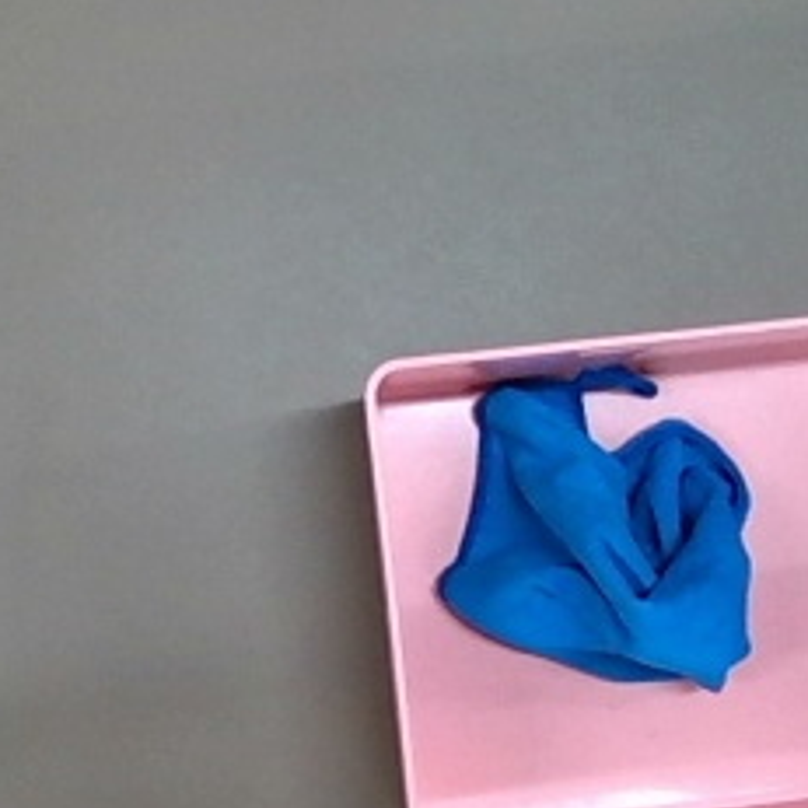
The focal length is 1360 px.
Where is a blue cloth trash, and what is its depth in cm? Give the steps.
Location: (599, 561)
Opposite edges: (583, 670), (645, 379)
Size in the image = √((645 − 583)² + (670 − 379)²) = 298 px
Physical size ≈ 14.1 cm
Distance from the camera = focal length × physical size / size in the image = 1360 × 14.1 / 298 = 64.3 cm
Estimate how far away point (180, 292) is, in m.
0.633
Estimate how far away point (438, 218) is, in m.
0.633
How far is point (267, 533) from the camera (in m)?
0.647
